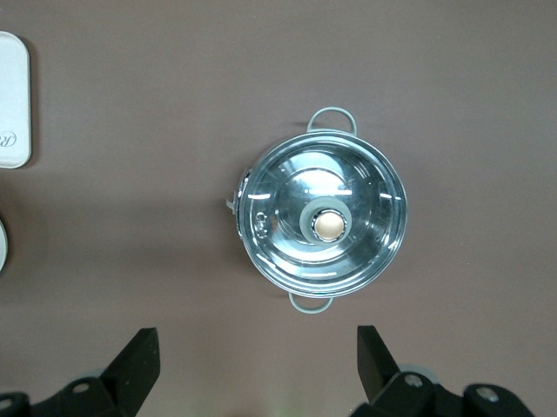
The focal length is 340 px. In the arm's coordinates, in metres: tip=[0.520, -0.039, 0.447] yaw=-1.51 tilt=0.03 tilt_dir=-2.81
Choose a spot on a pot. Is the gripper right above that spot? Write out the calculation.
Pot: pixel (318, 206)
Where the gripper would land: (269, 213)
Gap right in the picture ≈ 0.064 m
Gap up in the picture ≈ 0.022 m
Picture right, in the arm's axes = (cos(yaw), sin(yaw)) = (cos(-1.51), sin(-1.51)) = (0.061, -0.998)
Picture up, in the arm's axes = (-sin(yaw), cos(yaw)) = (0.998, 0.061)
Move = gap right × picture right + gap up × picture up = 0.064 × (0.061, -0.998) + 0.022 × (0.998, 0.061) = (0.026, -0.063) m
Target = tip + move = (0.520, -0.039) + (0.026, -0.063) = (0.546, -0.102) m
Length of the move = √(0.026² + (-0.063)²) = 0.068 m
Lined up (within 0.02 m)? 0.068 ≥ 0.02, so no
